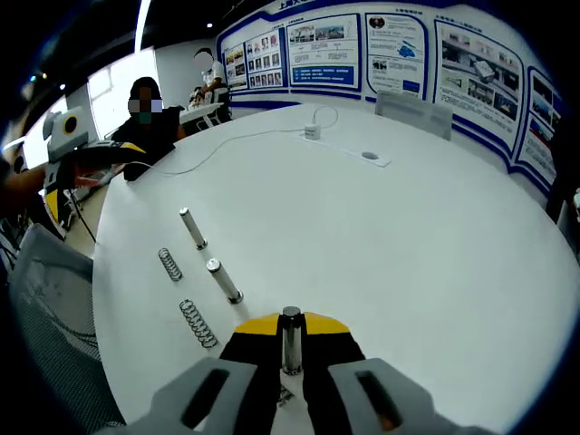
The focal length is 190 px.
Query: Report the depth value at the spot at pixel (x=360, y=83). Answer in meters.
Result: 1.648 m.
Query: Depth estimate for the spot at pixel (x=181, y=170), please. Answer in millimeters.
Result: 404 mm.
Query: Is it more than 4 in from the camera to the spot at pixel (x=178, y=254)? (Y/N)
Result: Y.
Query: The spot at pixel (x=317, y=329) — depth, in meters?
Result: 0.083 m.
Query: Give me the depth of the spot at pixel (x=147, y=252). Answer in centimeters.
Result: 21.6 cm.
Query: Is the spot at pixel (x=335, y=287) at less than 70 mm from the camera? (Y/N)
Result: N.
